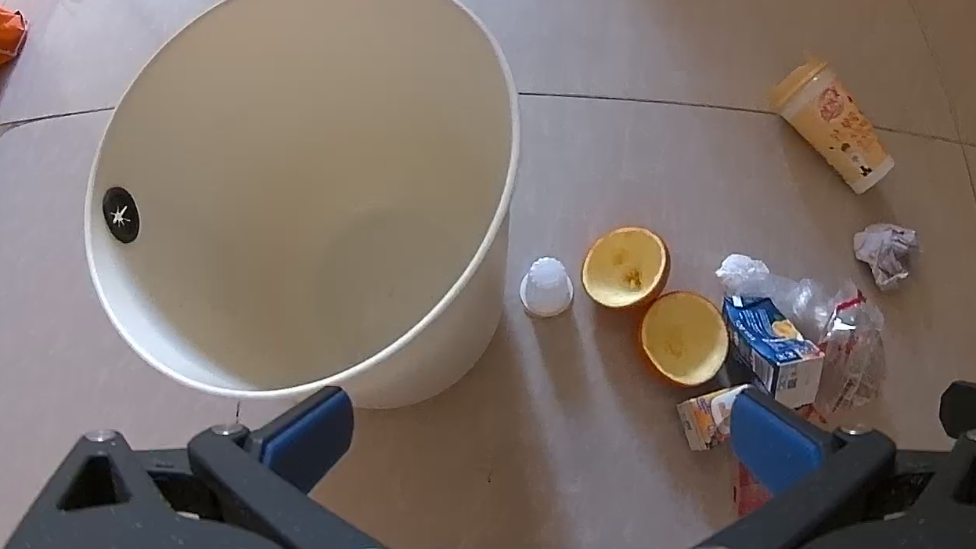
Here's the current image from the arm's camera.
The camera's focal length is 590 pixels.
How wide must the gripper open to fit around the small white cap in cm? Tell me briefly.
The small white cap measures 4.8 cm across.
how far between the small white cap at pixel [547, 285] and the crumpled paper ball at pixel [886, 255]
(Unit: cm) Answer in a sentence.
From the small white cap to the crumpled paper ball it is 34.0 cm.
how far the white bin at pixel [299, 199] from the blue carton at pixel [773, 346]
(Unit: cm) Answer in a sentence.
The white bin and the blue carton are 39.9 cm apart.
Which one is more distant from the lens: the blue carton or the yellow cup? Answer in a sentence.
Looking at the blue carton and the yellow cup, the one further back is the yellow cup.
